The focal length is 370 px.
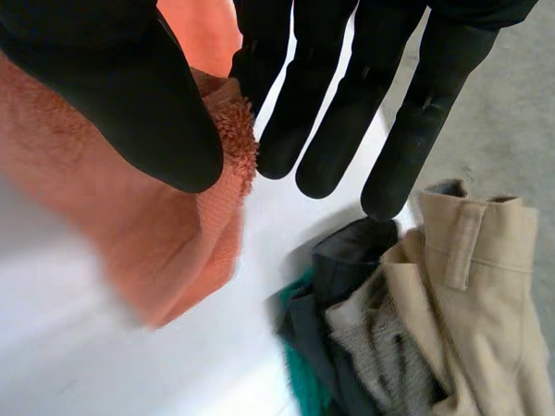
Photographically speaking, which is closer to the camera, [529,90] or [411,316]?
[411,316]

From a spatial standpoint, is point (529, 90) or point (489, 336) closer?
point (489, 336)

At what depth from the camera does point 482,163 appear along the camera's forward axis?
1.925 ft

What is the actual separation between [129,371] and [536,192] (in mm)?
598

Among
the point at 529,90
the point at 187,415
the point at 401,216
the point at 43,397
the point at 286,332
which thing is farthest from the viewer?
the point at 401,216

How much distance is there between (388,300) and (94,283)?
0.212 metres

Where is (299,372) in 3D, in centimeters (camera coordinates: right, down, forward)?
(2.1, 15.7, 34.7)

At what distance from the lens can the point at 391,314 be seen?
26.3 centimetres

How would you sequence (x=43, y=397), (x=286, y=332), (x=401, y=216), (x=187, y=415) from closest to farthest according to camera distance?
(x=43, y=397) < (x=187, y=415) < (x=286, y=332) < (x=401, y=216)

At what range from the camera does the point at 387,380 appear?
0.278 meters

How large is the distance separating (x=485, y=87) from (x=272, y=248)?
432 mm

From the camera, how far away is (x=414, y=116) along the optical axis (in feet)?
0.387

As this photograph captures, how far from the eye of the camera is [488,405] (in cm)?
21.9

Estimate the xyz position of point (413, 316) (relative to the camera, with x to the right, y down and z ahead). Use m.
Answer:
(0.092, 0.074, 0.248)

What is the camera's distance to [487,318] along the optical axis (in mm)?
216

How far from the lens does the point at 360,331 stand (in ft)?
0.910

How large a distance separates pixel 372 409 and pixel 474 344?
12.5 cm

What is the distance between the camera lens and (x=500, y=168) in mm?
573

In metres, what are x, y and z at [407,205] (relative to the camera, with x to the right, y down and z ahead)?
(0.236, -0.004, 0.668)

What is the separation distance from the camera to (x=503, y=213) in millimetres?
212

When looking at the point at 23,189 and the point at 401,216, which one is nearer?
the point at 23,189

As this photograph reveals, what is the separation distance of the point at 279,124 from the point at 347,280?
0.678 feet
